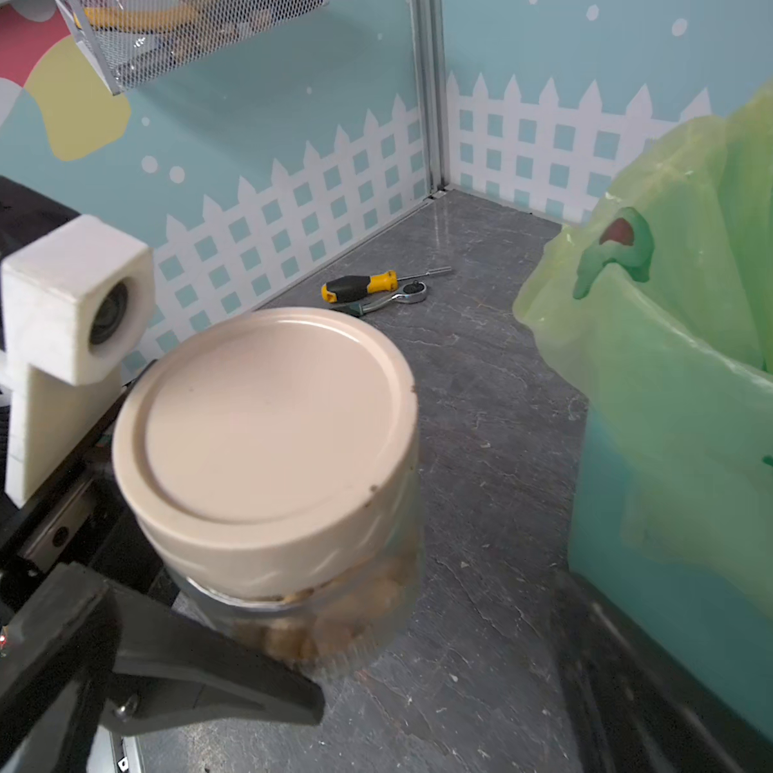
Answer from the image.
From the viewpoint of the camera, is the beige lid located at <266, 433> to the right or left of the green bag located at <739, 307>?
left

On screen, is the beige lid located at <266, 433> positioned down or up compared with the green bag located at <739, 307>?
down

The beige lid located at <266, 433> is fixed in place. Closer to the camera or farther from it: which way does the green bag located at <739, 307> have to go to reach it?
closer

